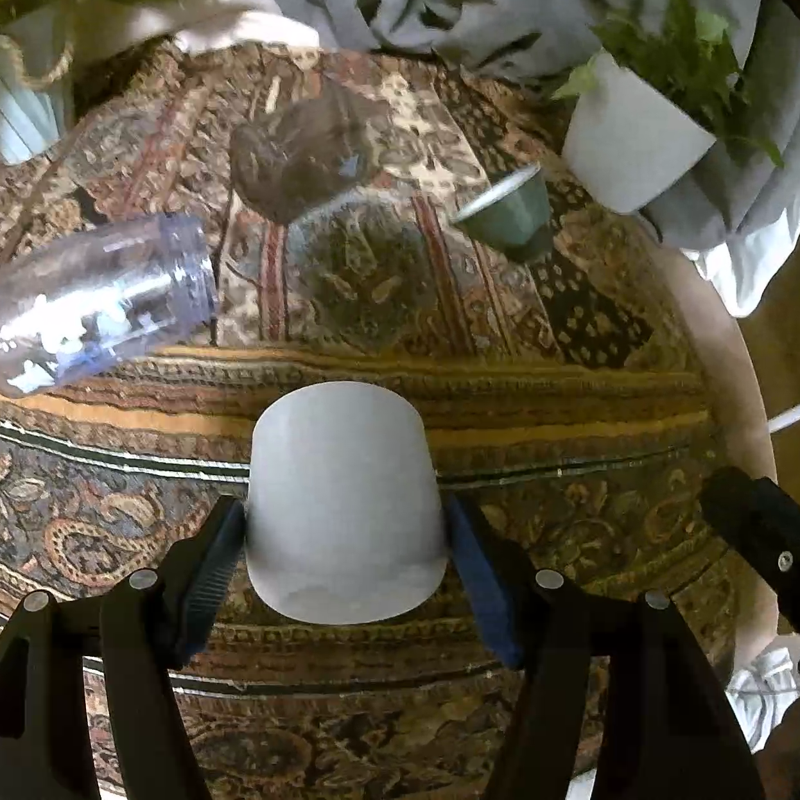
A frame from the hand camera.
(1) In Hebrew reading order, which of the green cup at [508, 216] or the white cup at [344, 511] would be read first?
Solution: the green cup
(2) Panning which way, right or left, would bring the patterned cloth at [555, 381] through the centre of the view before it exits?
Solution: right
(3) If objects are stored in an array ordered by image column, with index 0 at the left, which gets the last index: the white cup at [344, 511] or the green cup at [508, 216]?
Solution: the green cup
